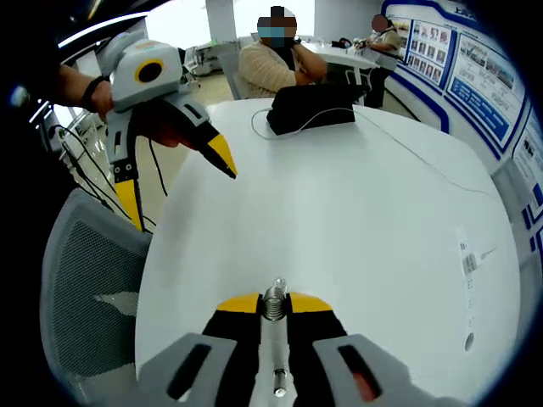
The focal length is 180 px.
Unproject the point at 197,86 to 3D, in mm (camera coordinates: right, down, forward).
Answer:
(-1606, -2542, 2782)

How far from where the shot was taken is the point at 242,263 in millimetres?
225

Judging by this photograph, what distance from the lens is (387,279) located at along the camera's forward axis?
0.20 metres

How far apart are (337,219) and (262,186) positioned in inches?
5.13

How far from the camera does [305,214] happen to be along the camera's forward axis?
0.856ft

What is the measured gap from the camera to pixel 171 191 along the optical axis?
295 millimetres

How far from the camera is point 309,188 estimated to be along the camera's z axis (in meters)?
0.29

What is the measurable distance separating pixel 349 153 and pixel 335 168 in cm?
6.2

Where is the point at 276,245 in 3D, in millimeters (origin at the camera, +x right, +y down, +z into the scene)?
(1, 48, 237)

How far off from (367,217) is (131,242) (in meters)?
0.39

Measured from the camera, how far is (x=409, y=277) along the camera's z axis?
19.7 centimetres

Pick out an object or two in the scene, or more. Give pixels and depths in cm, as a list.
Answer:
- spring (271, 300): 10.3 cm

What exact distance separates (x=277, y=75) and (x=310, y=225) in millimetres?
717

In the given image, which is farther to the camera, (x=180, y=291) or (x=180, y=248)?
(x=180, y=248)

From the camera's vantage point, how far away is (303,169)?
310 millimetres

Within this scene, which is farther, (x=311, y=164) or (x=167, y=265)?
(x=311, y=164)

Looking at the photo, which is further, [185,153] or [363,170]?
[185,153]

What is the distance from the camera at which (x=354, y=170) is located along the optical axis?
1.009 ft
